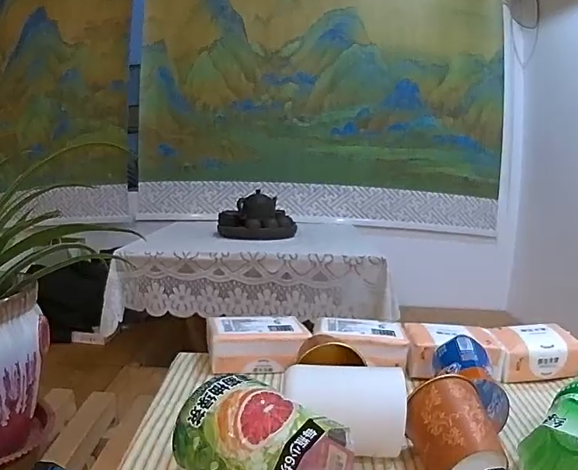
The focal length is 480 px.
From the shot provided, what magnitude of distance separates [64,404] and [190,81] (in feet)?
5.17

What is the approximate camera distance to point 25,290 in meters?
0.36

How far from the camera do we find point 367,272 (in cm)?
119.4

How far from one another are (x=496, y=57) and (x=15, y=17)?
205.8cm

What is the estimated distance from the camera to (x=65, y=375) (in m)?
1.17

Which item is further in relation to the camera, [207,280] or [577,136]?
[577,136]

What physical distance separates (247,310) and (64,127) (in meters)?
1.21

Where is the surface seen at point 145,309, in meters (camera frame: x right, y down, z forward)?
(-0.381, 0.191, 1.219)

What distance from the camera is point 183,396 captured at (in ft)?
1.50

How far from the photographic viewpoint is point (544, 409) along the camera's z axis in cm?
44.6

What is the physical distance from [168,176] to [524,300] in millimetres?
1521

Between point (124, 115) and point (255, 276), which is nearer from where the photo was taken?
point (255, 276)

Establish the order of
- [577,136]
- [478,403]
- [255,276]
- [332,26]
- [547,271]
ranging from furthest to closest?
[332,26] → [547,271] → [577,136] → [255,276] → [478,403]

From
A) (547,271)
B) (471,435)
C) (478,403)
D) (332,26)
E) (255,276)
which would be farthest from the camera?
(332,26)

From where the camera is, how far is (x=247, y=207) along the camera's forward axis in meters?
1.47

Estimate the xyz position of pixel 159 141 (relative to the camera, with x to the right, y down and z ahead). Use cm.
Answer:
(-50.9, -38.5, 184.7)

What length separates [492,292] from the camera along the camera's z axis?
6.369 ft

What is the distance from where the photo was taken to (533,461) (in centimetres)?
31.3

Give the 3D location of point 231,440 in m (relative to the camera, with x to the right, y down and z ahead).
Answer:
(-0.034, 0.123, 0.266)

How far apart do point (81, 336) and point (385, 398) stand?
1.28 metres

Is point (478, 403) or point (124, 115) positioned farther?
point (124, 115)

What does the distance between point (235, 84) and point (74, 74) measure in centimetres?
67.8

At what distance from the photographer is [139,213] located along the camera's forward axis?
1.88 m
